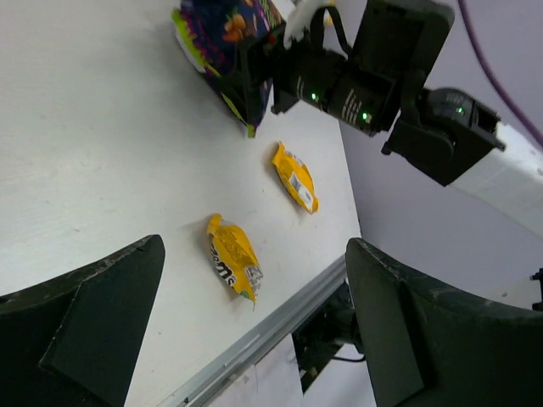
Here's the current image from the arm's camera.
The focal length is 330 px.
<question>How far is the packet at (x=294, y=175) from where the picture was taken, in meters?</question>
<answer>I'd estimate 0.541 m.</answer>
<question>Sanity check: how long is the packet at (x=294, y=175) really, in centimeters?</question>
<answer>I'd say 13.1 cm.</answer>
